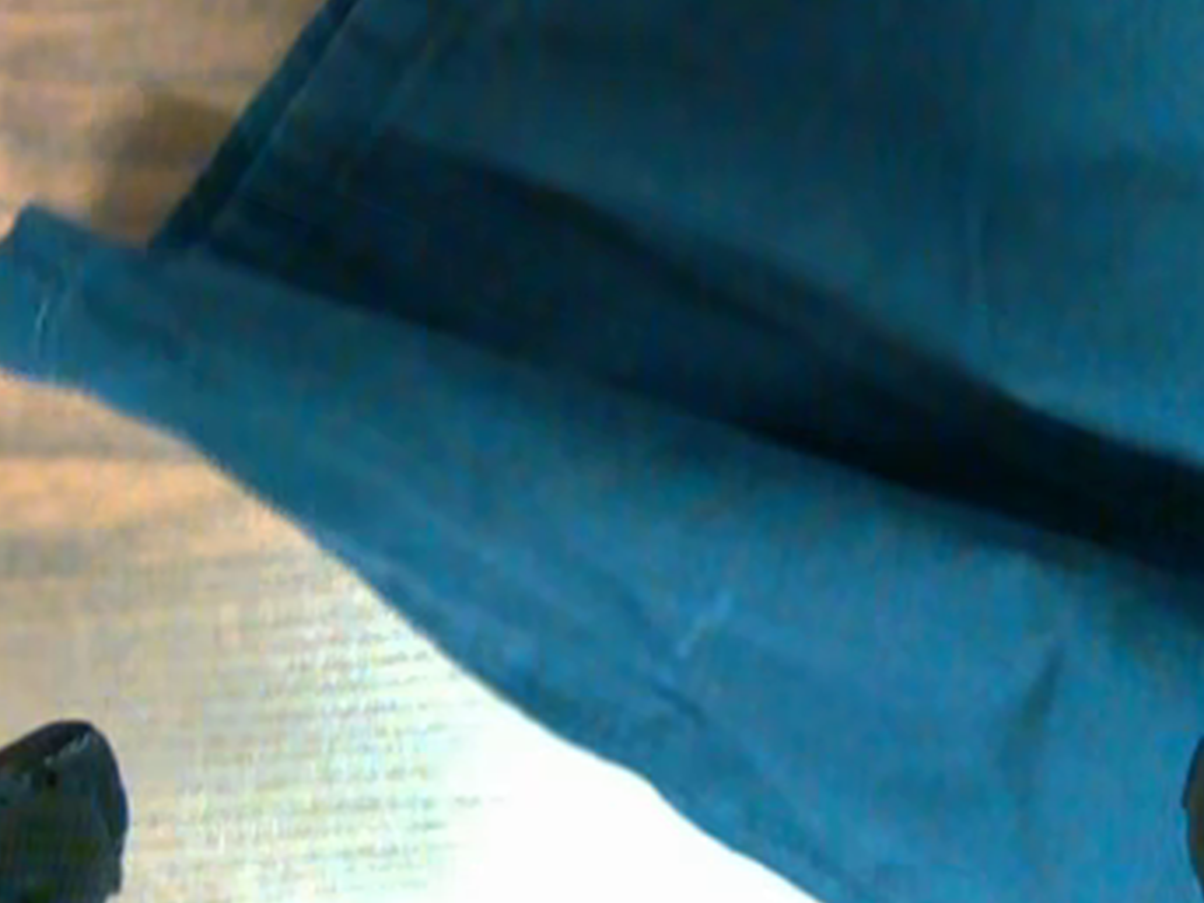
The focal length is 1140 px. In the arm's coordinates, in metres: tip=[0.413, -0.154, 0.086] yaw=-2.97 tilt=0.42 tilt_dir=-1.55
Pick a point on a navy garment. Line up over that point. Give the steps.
Navy garment: pixel (950, 271)
Going straight down, the gripper lands at: (617, 563)
Error right in the picture ≈ 0.055 m
Error up in the picture ≈ 0.047 m
Picture right, in the arm's axes = (cos(yaw), sin(yaw)) = (cos(-2.97), sin(-2.97)) = (-0.985, -0.171)
Picture up, in the arm's axes = (-sin(yaw), cos(yaw)) = (0.171, -0.985)
Move = error right × picture right + error up × picture up = 0.055 × (-0.985, -0.171) + 0.047 × (0.171, -0.985) = (-0.046, -0.056) m
New position = tip + move = (0.413, -0.154) + (-0.046, -0.056) = (0.367, -0.210) m
Length of the move = √((-0.046)² + (-0.056)²) = 0.072 m
Already lined up (within 0.02 m)? 0.072 ≥ 0.02, so no
